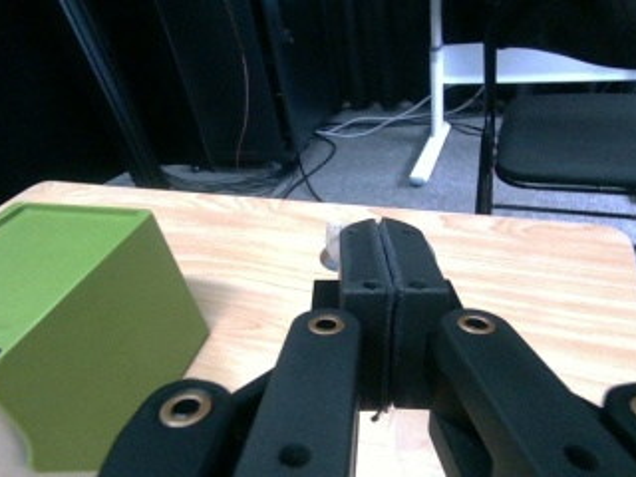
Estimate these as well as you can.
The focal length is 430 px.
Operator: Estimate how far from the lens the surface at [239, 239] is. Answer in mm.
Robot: 479 mm from the camera.
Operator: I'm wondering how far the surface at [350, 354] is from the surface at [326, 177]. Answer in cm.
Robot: 169.3 cm
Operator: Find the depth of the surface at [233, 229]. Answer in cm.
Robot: Somewhere near 49.5 cm.
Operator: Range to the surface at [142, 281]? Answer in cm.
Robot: Roughly 29.5 cm from the viewpoint.
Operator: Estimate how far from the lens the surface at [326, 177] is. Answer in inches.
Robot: Looks like 68.4 in.
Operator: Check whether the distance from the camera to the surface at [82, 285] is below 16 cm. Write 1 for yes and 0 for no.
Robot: 0
